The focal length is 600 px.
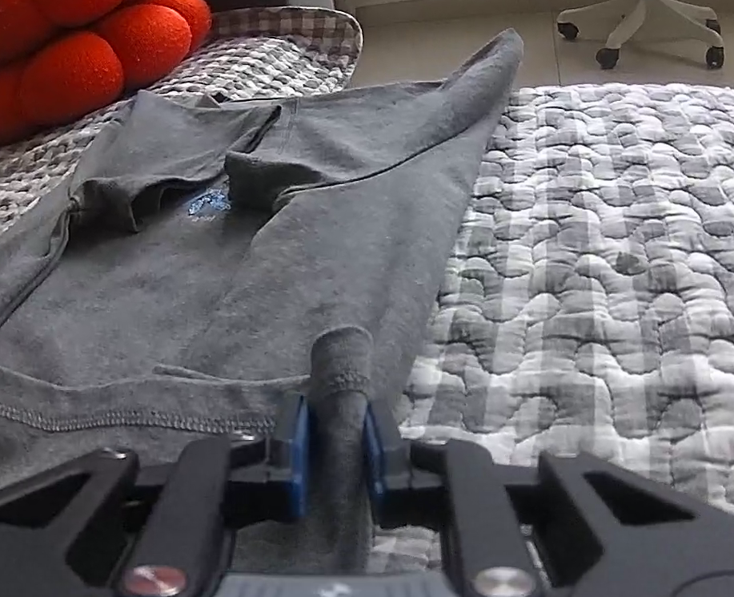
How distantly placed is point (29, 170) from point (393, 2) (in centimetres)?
195.9

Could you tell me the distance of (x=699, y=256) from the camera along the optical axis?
21.4 cm

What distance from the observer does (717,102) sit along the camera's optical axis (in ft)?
1.037

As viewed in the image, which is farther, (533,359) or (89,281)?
(89,281)

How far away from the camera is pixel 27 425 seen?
6.49 inches

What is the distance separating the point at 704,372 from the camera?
0.170 metres

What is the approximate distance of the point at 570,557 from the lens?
6.9 centimetres

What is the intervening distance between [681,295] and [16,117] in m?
0.711

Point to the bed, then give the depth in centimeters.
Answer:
[686,248], 21.7 centimeters

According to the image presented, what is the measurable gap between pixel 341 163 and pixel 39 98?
0.484 m

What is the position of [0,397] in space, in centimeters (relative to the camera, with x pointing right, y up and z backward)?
(-12.4, -3.5, -17.3)

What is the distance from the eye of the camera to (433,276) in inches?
9.16

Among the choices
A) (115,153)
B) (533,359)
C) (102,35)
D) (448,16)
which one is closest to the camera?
(533,359)

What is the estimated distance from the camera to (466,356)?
0.204 m

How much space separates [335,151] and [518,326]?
0.568 ft

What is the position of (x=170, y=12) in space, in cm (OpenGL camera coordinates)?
(-24.2, 35.7, -65.6)

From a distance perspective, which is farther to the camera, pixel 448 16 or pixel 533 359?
pixel 448 16

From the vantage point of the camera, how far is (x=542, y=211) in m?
0.259
